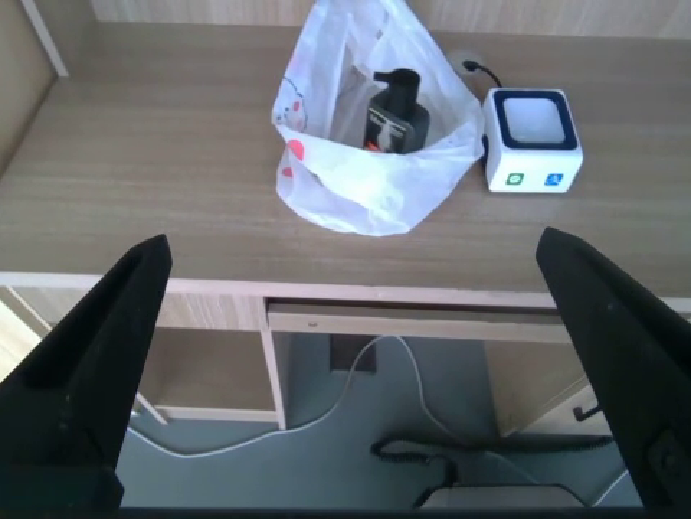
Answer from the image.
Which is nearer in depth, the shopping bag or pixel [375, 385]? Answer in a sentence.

Comparing the shopping bag and pixel [375, 385], the smaller distance from the camera belongs to the shopping bag.

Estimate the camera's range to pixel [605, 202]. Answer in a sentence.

Looking through the camera, pixel [605, 202] is about 58.0 cm away.

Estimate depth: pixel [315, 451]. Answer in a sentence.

Looking through the camera, pixel [315, 451] is about 105.6 cm away.

